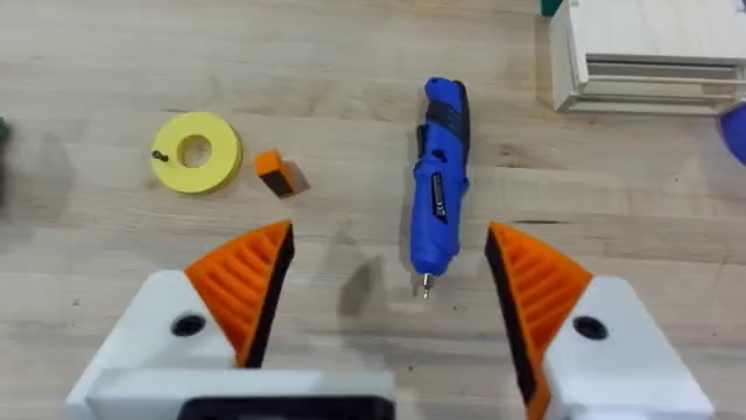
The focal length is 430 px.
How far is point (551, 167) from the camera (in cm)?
45.5
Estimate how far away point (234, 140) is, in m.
0.445
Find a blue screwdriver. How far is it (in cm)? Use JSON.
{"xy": [444, 133], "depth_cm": 42.5}
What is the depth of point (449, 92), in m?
0.436
